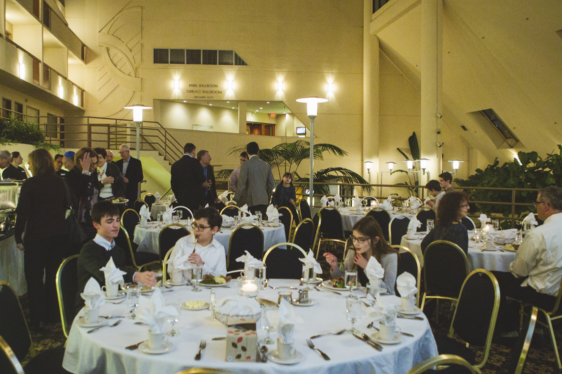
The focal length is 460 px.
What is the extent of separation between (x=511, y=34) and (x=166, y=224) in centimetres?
923

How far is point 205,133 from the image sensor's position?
15561 millimetres

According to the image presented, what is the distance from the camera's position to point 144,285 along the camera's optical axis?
272cm

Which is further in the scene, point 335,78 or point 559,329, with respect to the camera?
point 335,78

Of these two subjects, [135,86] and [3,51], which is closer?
[3,51]

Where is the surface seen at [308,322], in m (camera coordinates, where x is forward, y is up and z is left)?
(2.24, -0.65, -0.13)

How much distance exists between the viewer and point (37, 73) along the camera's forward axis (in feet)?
39.4

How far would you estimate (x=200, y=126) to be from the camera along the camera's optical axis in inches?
705

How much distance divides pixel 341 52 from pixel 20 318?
51.3 feet

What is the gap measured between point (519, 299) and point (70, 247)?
3.93 metres

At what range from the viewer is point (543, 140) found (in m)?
12.5

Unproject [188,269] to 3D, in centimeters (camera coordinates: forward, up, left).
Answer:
(293, -52, 59)

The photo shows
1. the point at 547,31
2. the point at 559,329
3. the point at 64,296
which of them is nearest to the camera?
the point at 64,296

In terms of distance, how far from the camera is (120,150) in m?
6.80

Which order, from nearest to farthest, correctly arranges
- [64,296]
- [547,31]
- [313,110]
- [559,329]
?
[64,296], [559,329], [313,110], [547,31]

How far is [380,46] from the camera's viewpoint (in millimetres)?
16485

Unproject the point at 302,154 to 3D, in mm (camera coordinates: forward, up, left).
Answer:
(12522, 876, -570)

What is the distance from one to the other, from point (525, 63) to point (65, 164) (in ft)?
32.9

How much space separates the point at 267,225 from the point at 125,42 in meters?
12.3

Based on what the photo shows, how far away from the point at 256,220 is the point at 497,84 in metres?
9.27

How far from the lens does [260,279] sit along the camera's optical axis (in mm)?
2707

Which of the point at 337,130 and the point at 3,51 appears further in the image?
the point at 337,130

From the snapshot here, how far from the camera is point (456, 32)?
12.5m
